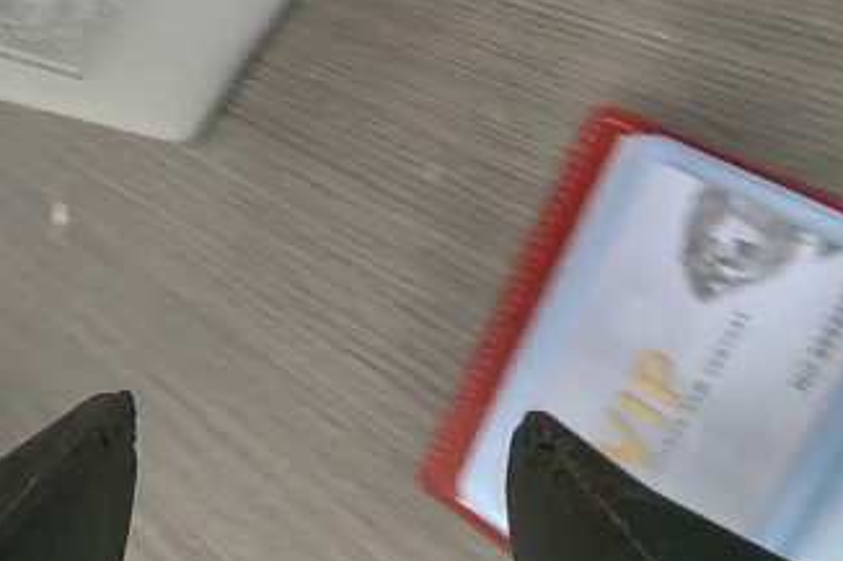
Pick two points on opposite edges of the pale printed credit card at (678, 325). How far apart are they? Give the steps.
Real size ≈ 5.2 cm
Endpoints: (596, 279), (821, 407)
Size in the image = sqrt((821 - 596)^2 + (407 - 279)^2) = 259 px
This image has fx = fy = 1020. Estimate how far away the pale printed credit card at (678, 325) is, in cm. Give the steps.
Depth = focal length * real size / size in the image = 1020 * 5.2 / 259 = 20.5 cm
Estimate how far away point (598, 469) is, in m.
0.116
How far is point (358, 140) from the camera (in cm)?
28.4
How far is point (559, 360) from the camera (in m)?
0.228
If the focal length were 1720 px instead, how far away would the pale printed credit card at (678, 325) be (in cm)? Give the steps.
Depth = focal length * real size / size in the image = 1720 * 5.2 / 259 = 34.5 cm
